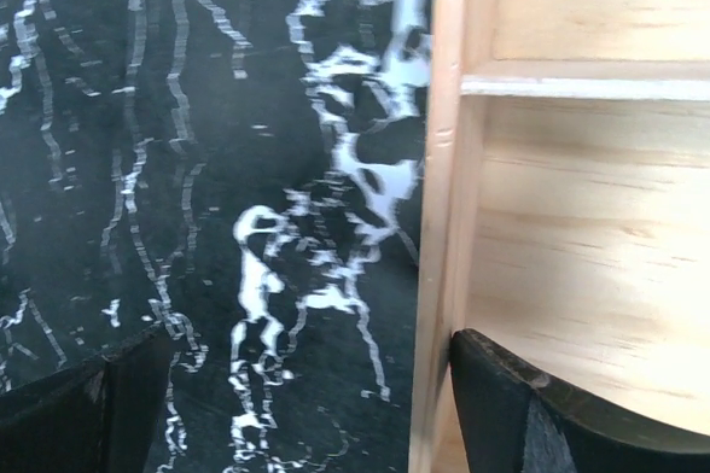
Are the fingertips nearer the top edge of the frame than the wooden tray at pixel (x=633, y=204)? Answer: no
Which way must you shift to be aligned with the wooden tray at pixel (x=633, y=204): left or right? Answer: right
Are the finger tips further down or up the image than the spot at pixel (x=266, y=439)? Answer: up
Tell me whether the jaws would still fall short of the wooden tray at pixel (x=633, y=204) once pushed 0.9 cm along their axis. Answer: yes
